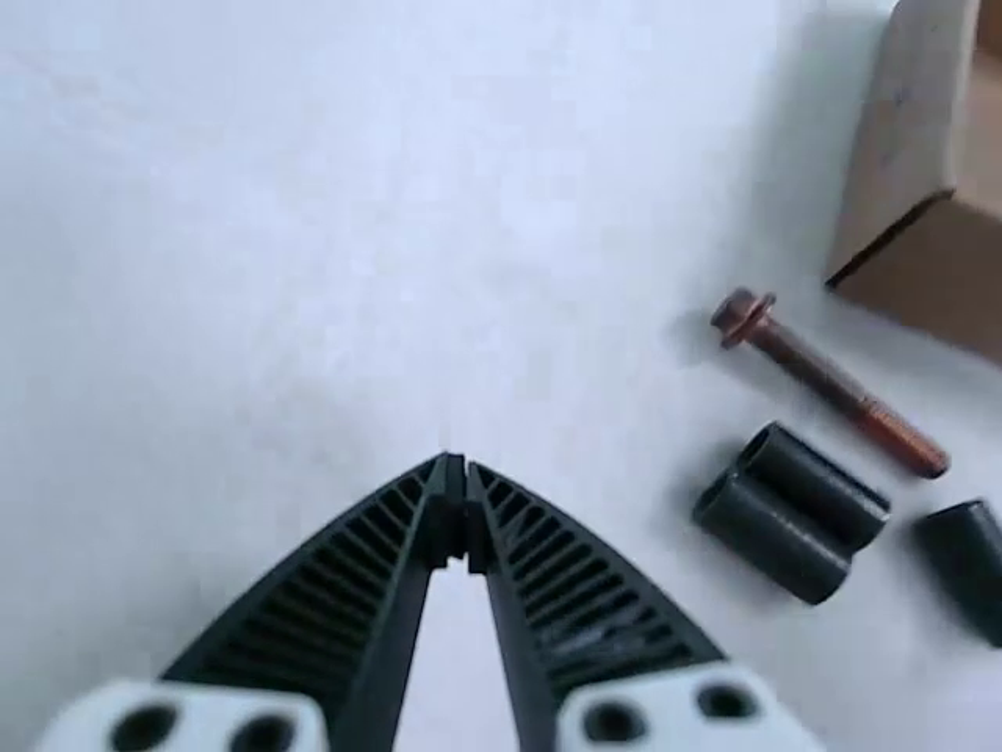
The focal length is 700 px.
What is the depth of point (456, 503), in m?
0.122
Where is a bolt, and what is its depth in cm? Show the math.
Position in the image: (827, 381)
Edges: (722, 303), (945, 451)
Size in pixels = √((945 − 722)² + (451 − 303)²) = 268 px
Real size ≈ 7.1 cm
Depth = focal length × real size ÷ size in pixels = 700 × 7.1 ÷ 268 = 18.5 cm
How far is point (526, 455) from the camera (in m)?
0.180
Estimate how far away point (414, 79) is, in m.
0.226
